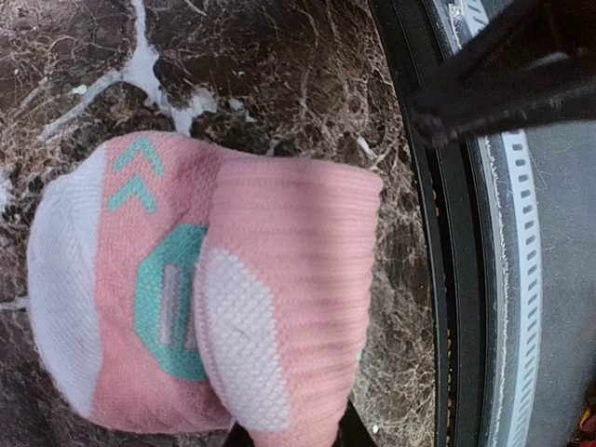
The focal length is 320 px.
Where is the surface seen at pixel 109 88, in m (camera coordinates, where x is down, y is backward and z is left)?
(-0.048, -0.092, 0.063)

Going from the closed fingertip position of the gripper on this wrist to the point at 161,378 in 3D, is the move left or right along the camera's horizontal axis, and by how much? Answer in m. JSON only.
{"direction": "left", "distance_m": 0.036}

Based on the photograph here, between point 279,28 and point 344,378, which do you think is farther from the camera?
point 279,28

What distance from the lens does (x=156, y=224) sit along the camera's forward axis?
7.4 cm

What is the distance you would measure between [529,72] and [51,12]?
0.154 metres

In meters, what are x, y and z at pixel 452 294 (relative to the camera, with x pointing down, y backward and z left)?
(0.037, -0.150, -0.085)

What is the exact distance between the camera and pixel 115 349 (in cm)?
7.1

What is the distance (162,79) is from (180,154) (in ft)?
0.148

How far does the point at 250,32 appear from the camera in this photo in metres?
0.113

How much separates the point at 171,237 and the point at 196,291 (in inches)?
0.73

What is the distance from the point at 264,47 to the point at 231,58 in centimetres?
1.6

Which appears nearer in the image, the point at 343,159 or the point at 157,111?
the point at 157,111

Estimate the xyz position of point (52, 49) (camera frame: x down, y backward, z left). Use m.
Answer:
(-0.065, -0.083, 0.088)

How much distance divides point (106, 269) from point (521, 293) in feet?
0.757

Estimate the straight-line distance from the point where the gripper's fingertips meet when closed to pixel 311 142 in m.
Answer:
0.091

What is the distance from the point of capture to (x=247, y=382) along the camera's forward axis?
5.7cm

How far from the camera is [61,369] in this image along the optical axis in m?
0.063

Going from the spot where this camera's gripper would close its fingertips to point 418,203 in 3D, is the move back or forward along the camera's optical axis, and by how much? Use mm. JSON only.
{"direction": "forward", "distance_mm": 49}

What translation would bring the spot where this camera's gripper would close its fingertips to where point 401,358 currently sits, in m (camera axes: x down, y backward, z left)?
(0.010, -0.044, -0.051)

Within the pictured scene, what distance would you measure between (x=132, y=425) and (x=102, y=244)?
0.151ft

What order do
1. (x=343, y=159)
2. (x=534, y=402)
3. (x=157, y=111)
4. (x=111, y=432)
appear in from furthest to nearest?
(x=534, y=402) > (x=343, y=159) > (x=157, y=111) > (x=111, y=432)

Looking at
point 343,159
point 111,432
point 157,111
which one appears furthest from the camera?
point 343,159

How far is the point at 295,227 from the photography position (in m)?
0.061

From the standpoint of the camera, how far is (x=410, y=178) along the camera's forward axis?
140 millimetres

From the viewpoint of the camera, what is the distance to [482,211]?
0.528 feet

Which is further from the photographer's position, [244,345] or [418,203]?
[418,203]

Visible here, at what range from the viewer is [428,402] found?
7.9 centimetres
